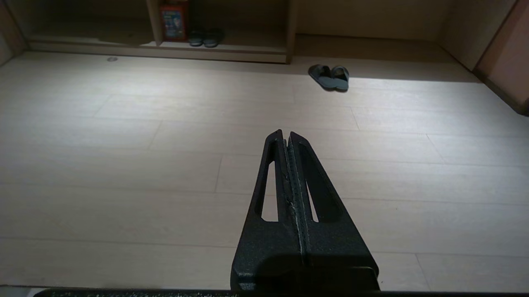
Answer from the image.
* **the slippers at <329, 77> physical width (metres):** 0.22
